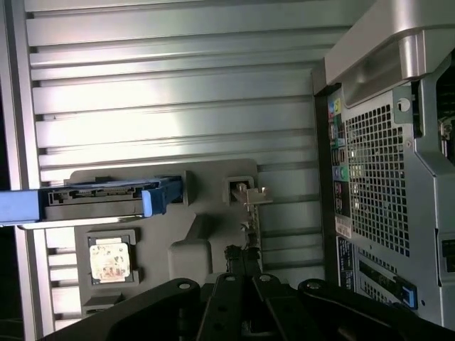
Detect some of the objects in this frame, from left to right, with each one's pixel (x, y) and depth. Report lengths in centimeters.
1. cpu processor chip: [109, 258]; 31.2 cm
2. silver computer case: [392, 79]; 19.4 cm

